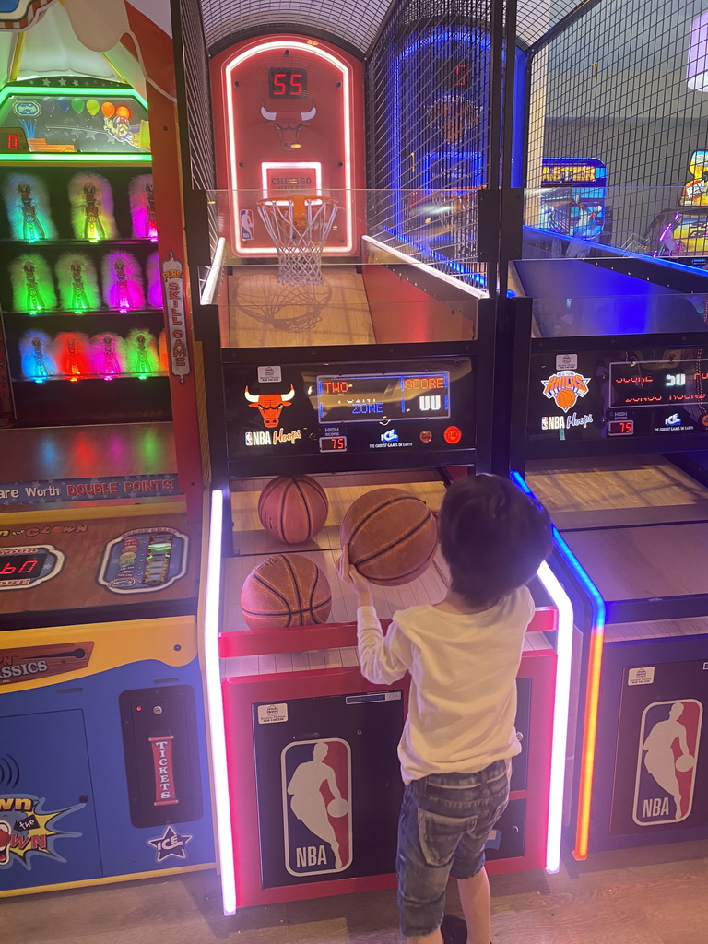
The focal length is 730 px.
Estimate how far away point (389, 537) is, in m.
1.975
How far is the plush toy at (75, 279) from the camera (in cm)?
454.3
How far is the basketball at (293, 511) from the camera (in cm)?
239.8
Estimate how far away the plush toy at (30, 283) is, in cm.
449.6
